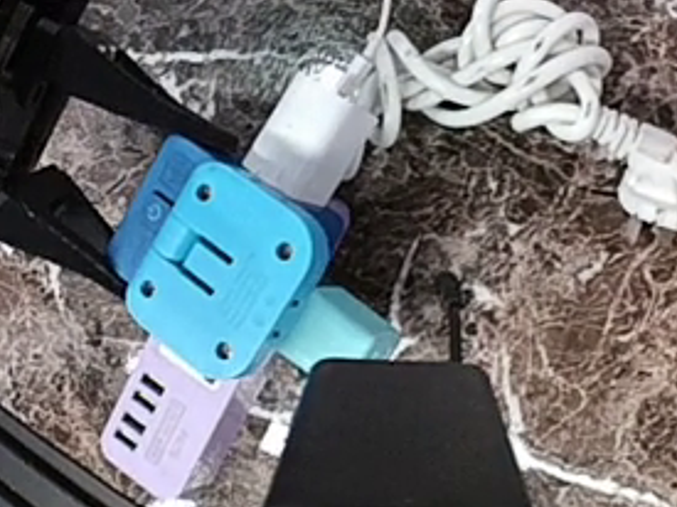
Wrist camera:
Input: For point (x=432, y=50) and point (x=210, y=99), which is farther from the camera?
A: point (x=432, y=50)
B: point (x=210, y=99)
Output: B
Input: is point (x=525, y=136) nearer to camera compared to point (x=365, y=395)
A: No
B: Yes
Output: A
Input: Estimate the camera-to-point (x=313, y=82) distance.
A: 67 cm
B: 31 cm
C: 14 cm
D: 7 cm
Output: B
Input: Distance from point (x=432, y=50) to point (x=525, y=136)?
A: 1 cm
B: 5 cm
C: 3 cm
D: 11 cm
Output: B
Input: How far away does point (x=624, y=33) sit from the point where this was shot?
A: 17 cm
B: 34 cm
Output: B
